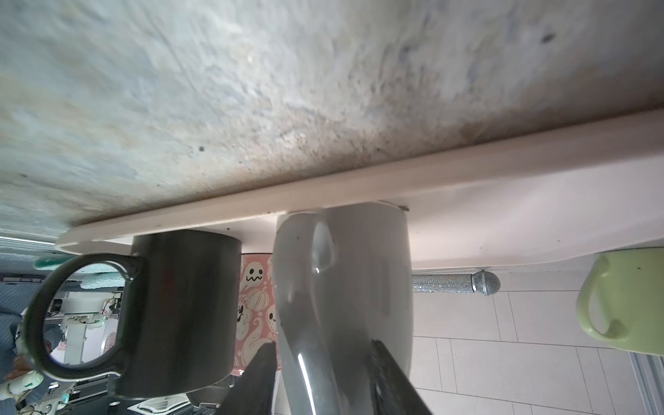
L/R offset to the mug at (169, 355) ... 94 mm left.
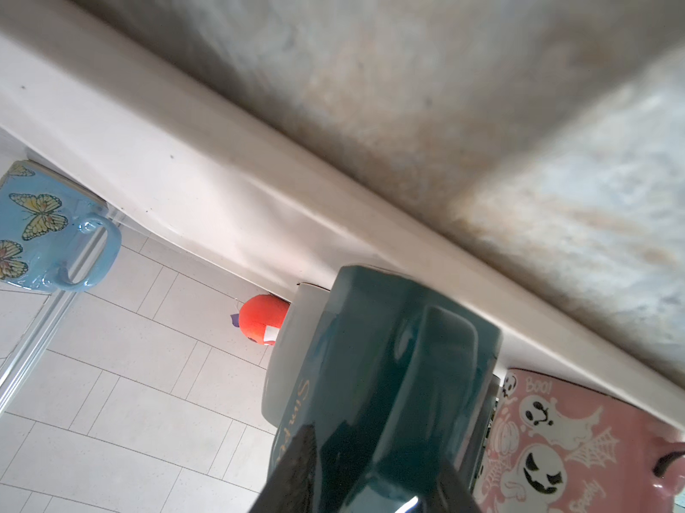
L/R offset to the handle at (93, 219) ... 304 mm left.
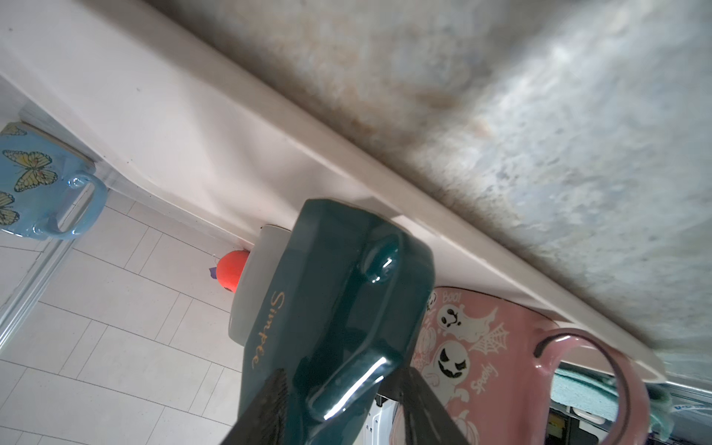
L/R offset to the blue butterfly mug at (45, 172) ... 356 mm left.
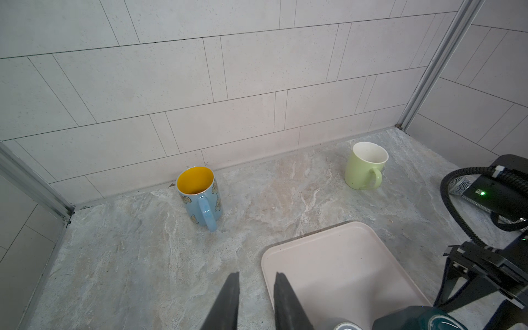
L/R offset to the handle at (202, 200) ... 103 mm left.
